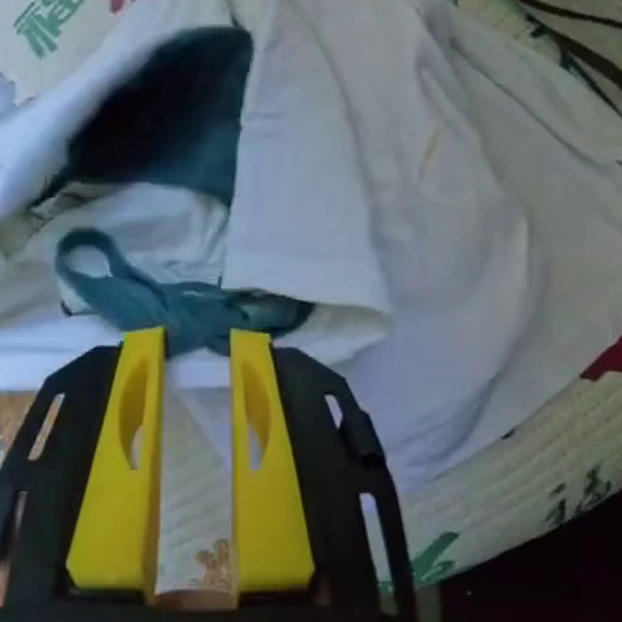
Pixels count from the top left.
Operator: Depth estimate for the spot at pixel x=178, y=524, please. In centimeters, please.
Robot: 22.3 centimeters
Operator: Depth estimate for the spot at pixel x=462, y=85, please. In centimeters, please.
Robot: 18.6 centimeters
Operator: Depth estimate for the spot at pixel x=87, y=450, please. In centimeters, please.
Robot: 6.7 centimeters
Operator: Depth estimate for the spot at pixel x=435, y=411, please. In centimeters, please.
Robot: 18.8 centimeters
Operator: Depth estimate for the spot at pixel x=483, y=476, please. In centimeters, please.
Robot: 19.2 centimeters
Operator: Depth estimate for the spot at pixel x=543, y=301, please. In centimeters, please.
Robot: 18.2 centimeters
